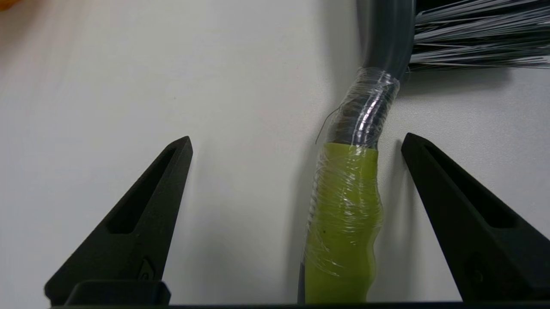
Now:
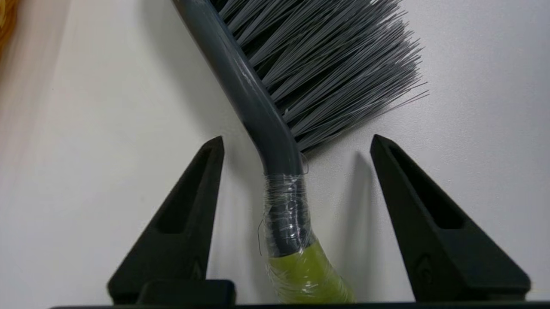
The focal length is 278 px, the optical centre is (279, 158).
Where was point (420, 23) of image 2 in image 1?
out of view
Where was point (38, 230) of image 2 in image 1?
[80, 113]
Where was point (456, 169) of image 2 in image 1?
[502, 95]
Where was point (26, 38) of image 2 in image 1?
out of view
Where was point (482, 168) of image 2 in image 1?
[533, 96]
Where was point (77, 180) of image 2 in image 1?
[117, 70]
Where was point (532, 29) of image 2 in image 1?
out of view
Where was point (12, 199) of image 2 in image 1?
[59, 82]
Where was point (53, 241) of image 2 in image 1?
[92, 125]
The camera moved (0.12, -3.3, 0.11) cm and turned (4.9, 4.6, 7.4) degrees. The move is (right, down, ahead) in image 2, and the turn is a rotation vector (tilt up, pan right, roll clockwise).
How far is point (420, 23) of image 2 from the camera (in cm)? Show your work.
Match in image 1: out of view, so can't triangulate
Depth ≈ 13.5 cm
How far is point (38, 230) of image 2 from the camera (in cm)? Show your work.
Match in image 1: (80, 113)
Lens distortion: small
Without the rotation = (80, 113) rotated by (-4.9, -4.6, -7.4) degrees = (43, 164)
Parallax in y = 164 − 230 = -66 px
Pixels from centre = 164 − 158 = 6 px
Depth = (focal length × move down − pixels from centre × move ahead) ÷ parallax = (278 × (-3.3) − 6 × 0.11) ÷ (-66) = (-917.4 − 0.66) ÷ (-66) = -918.06 ÷ (-66) = 13.9 cm
